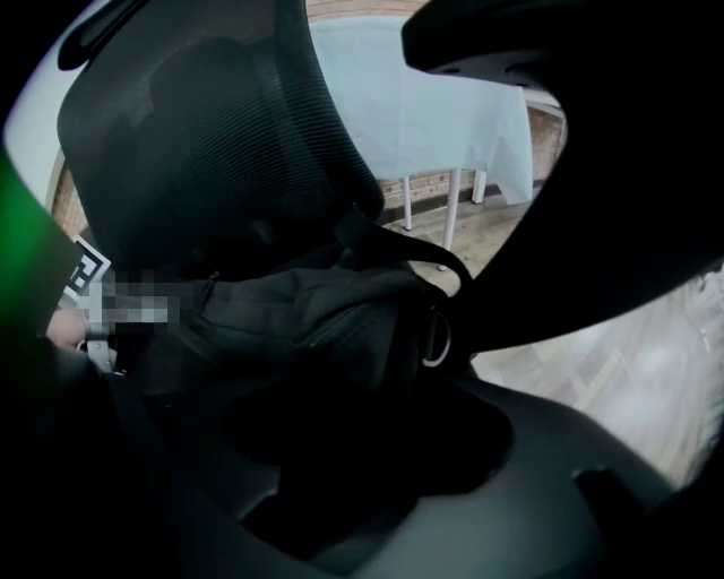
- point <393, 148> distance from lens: 0.257 m
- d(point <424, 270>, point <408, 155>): 0.596 m
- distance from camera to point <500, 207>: 0.927 m
